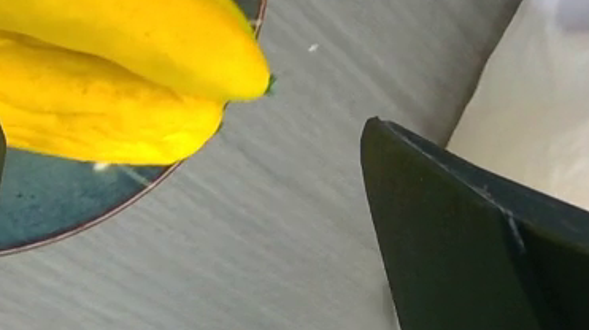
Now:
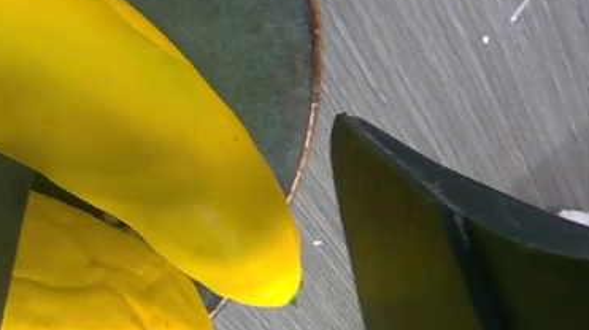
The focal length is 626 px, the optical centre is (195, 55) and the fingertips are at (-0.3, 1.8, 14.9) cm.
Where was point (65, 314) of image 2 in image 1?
[94, 71]
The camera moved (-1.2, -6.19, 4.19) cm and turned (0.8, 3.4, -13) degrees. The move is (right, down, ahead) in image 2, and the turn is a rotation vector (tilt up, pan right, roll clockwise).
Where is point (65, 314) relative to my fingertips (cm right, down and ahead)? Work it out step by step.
Match in image 1: (94, 71)
Lens distortion: small
Without the rotation = (94, 71) rotated by (-0.8, -3.4, 13) degrees = (54, 52)
Parallax in y = 52 - 314 = -262 px
Pixels from centre = 52 - 55 = -3 px
Depth = (focal length * move down - pixels from centre * move ahead) / parallax = (626 * (-6.19) - (-3) * 4.19) / (-262) = (-3874.94 - (-12.57)) / (-262) = -3862.37 / (-262) = 14.7 cm
Right of the camera = (x - centre x) * depth / focal length = (65 - 195) * 14.7 / 626 = -3.1 cm
Down from the camera = (y - centre y) * depth / focal length = (314 - 55) * 14.7 / 626 = 6.1 cm
Offset = (right, down, depth) - fingertips = (-3.1, 6.1, 14.7) - (-0.3, 1.8, 14.9) = (-2.8, 4.3, -0.2) cm
Would the fingertips close on that exact spot? no
